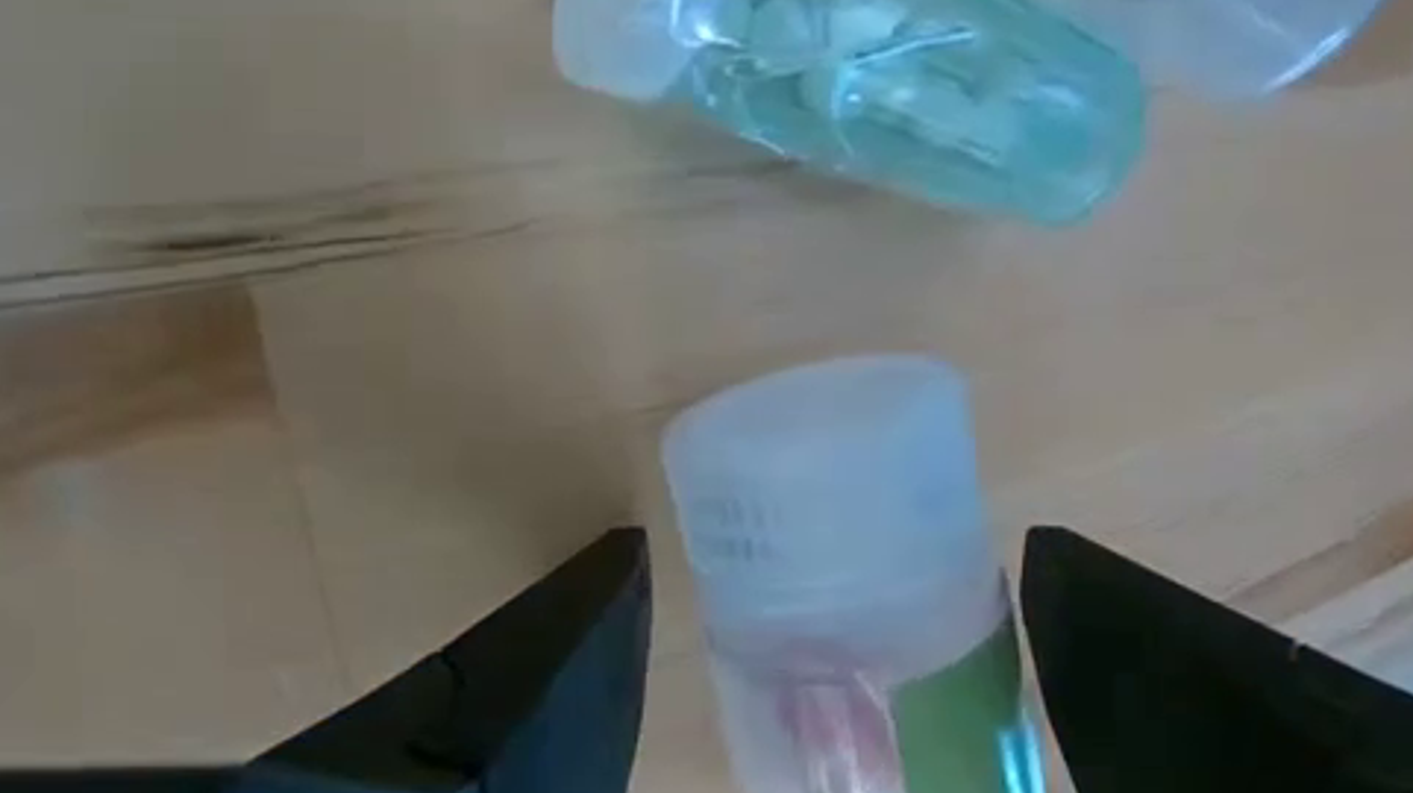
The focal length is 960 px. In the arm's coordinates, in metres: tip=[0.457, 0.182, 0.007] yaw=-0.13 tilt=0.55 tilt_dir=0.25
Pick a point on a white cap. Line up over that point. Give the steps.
White cap: at (824, 497)
Where the gripper would land: (854, 567)
Gap right in the image: about -0.014 m
Gap up in the image: about 0.013 m
Image right, in the arm's axes = (cos(yaw), sin(yaw)) = (cos(-0.13), sin(-0.13)) = (0.992, -0.130)
Image up, in the arm's axes = (-sin(yaw), cos(yaw)) = (0.130, 0.992)
Move = gap right * image right + gap up * image up = -0.014 * (0.992, -0.130) + 0.013 * (0.130, 0.992) = (-0.012, 0.015) m
Target = tip + move = (0.457, 0.182) + (-0.012, 0.015) = (0.445, 0.197) m
Length of the move = sqrt((-0.012)^2 + 0.015^2) = 0.019 m
Already lined up (within 0.02 m)? 0.019 < 0.02, so yes
